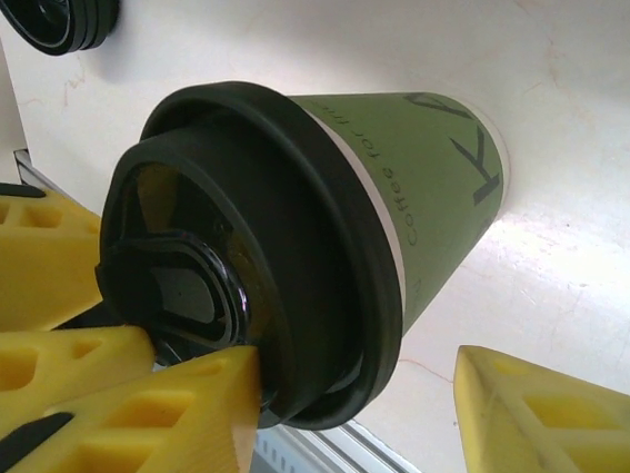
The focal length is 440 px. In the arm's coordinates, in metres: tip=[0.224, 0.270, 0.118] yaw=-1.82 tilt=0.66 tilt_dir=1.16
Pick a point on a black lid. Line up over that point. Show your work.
Black lid: pixel (268, 180)
Spot straight below the gripper: (359, 367)
Error right in the picture: about -0.016 m
Error up in the picture: about 0.041 m
Picture right, in the arm's axes = (cos(yaw), sin(yaw)) = (cos(-1.82), sin(-1.82)) = (-0.247, -0.969)
Picture up, in the arm's axes = (-sin(yaw), cos(yaw)) = (0.969, -0.247)
Move = error right * picture right + error up * picture up = -0.016 * (-0.247, -0.969) + 0.041 * (0.969, -0.247) = (0.044, 0.005) m
Goal = tip + move = (0.224, 0.270) + (0.044, 0.005) = (0.268, 0.275) m
Length of the move = sqrt(0.044^2 + 0.005^2) = 0.044 m
Already lined up (within 0.02 m)? 0.044 >= 0.02, so no
